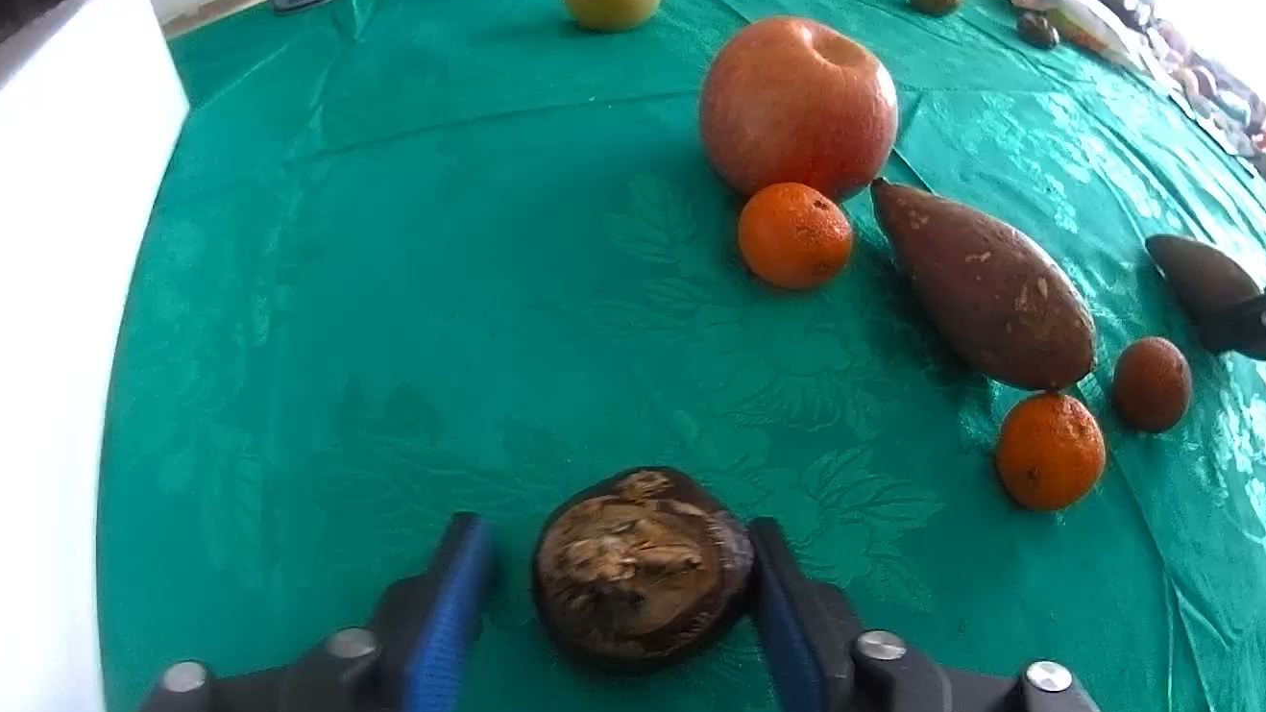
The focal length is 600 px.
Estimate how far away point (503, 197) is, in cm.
19.3
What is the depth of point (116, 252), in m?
0.16
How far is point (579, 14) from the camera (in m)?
0.26
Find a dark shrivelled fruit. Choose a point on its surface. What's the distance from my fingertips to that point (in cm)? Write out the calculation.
Where the fingertips would meet: at (611, 534), depth ≈ 13.1 cm
Dark shrivelled fruit: at (645, 571), depth ≈ 9.5 cm
Ahead = object depth - fingertip depth = 9.5 - 13.1 = -3.6 cm
Right of the fingertips ≈ 0.6 cm
Down from the fingertips ≈ -0.3 cm
Straight-line distance = √(ahead² + right² + down²) = √((-3.6)² + 0.6² + (-0.3)²) = 3.7 cm
